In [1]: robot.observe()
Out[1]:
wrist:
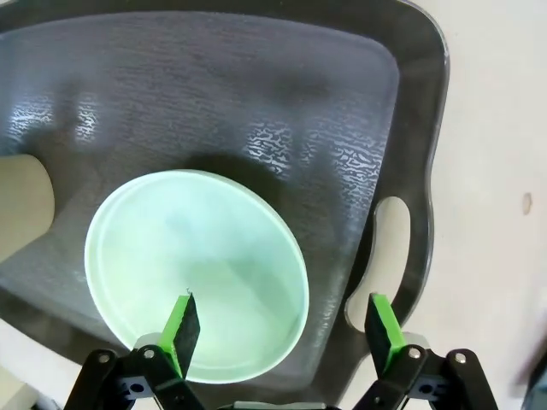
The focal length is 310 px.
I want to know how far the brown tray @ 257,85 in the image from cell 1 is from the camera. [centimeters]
Roughly 16.1 centimetres

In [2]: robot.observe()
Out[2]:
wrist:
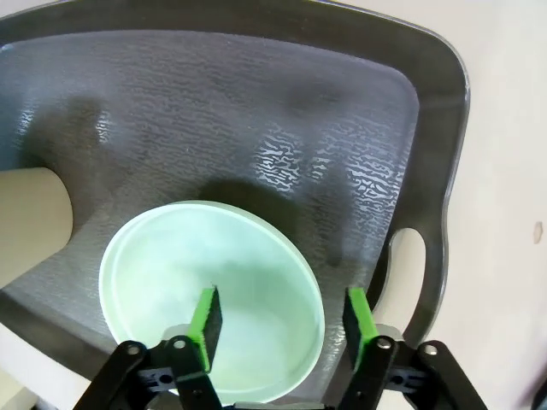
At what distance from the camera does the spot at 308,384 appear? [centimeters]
Roughly 20.5 centimetres

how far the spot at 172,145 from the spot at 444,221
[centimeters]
Roughly 15.6 centimetres

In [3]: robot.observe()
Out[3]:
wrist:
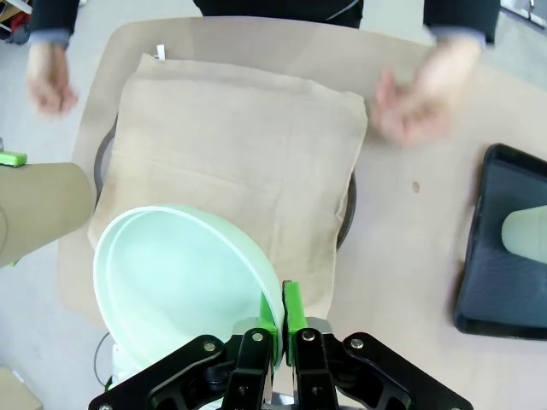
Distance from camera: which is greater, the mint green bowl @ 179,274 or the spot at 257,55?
The spot at 257,55

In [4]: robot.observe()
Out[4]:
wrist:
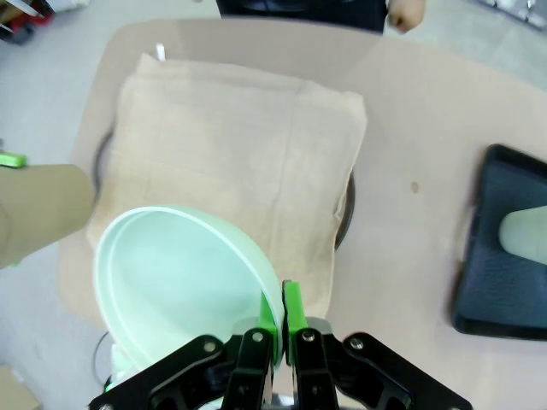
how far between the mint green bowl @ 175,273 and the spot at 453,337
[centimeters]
Roughly 44.0 centimetres

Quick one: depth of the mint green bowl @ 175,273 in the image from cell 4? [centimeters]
Roughly 16.1 centimetres

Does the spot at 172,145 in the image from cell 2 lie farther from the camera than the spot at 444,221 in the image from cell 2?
Yes

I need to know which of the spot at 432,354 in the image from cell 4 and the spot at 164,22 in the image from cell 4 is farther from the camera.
The spot at 164,22 in the image from cell 4

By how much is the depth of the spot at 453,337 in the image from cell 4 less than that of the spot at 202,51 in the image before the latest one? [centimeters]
6.7 centimetres

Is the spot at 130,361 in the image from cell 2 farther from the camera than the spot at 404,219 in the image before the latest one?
No

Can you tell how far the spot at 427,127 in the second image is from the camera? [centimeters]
Roughly 15.1 centimetres

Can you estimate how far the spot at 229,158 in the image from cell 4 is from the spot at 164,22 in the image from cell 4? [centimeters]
Roughly 31.7 centimetres

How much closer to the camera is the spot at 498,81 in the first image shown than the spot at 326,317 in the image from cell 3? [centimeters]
28.5 centimetres

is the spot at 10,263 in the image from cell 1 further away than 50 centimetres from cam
No

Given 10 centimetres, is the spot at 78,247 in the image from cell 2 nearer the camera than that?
No

